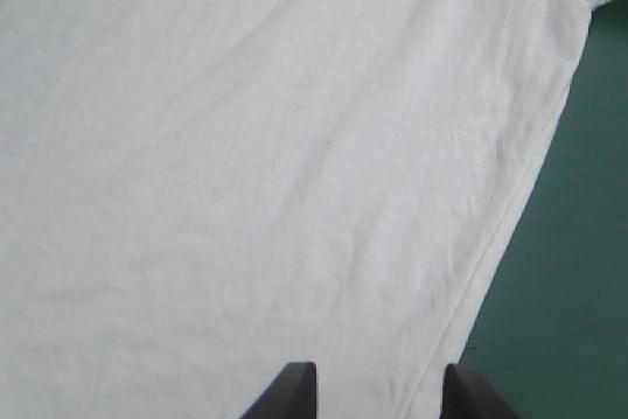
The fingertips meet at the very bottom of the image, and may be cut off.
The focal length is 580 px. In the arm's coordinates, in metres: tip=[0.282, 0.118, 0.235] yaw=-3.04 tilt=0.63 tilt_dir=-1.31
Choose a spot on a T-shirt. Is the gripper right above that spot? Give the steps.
T-shirt: pixel (250, 187)
Where the gripper would land: (407, 405)
Gap right in the picture ≈ -0.084 m
Gap up in the picture ≈ 0.110 m
Picture right, in the arm's axes = (cos(yaw), sin(yaw)) = (cos(-3.04), sin(-3.04)) = (-0.995, -0.101)
Picture up, in the arm's axes = (-sin(yaw), cos(yaw)) = (0.101, -0.995)
Move = gap right × picture right + gap up × picture up = -0.084 × (-0.995, -0.101) + 0.110 × (0.101, -0.995) = (0.095, -0.101) m
Goal = tip + move = (0.282, 0.118) + (0.095, -0.101) = (0.377, 0.017) m
Length of the move = √(0.095² + (-0.101)²) = 0.139 m
Lined up (within 0.02 m)? 0.139 ≥ 0.02, so no
